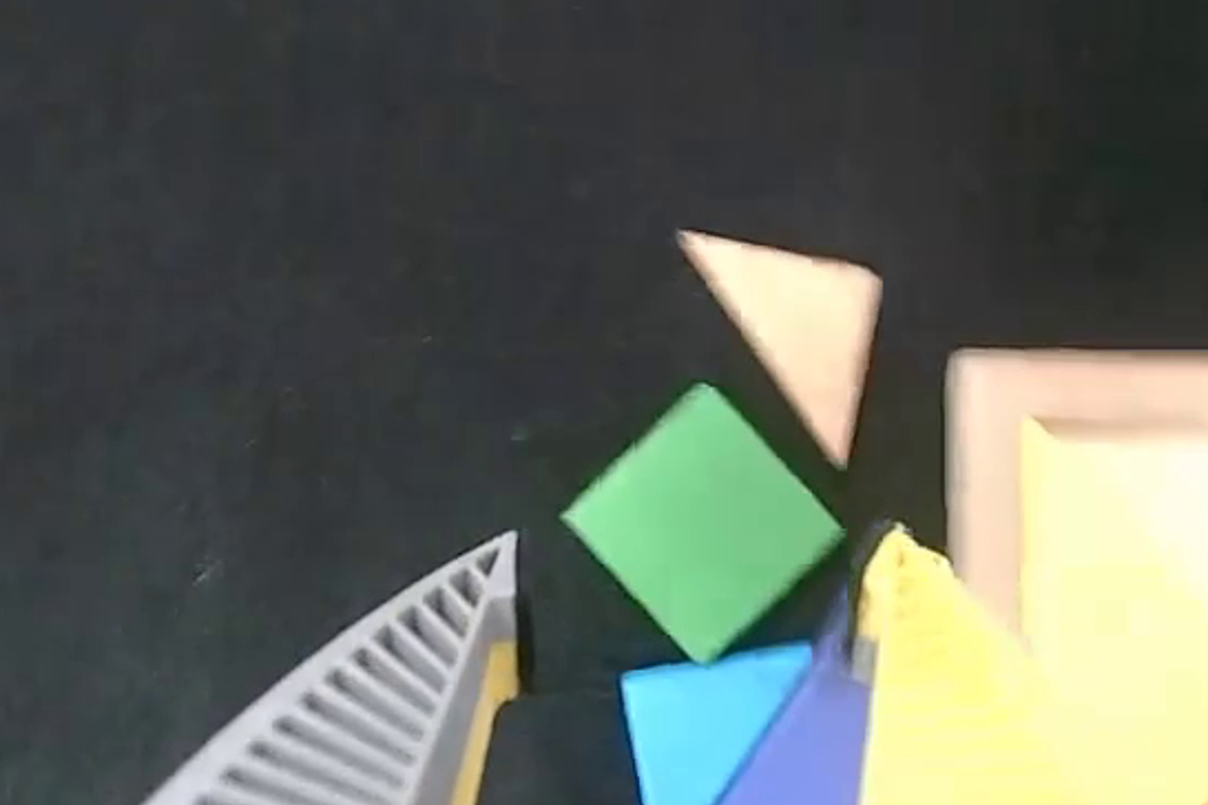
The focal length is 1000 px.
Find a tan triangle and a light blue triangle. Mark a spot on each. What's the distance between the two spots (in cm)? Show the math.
Tan triangle: at (799, 323), depth ≈ 17.9 cm
Light blue triangle: at (693, 741), depth ≈ 17.7 cm
Offset in the image plane ≈ 7.6 cm
Depth offset = 17.9 − 17.7 = 0.2 cm
Distance = √(offset in the image plane² + depth offset²) = √(7.6² + 0.2²) = 7.6 cm
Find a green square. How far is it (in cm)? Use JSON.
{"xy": [704, 523], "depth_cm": 17.6}
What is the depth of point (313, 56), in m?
0.184
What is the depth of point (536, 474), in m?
0.181
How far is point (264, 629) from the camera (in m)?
0.181
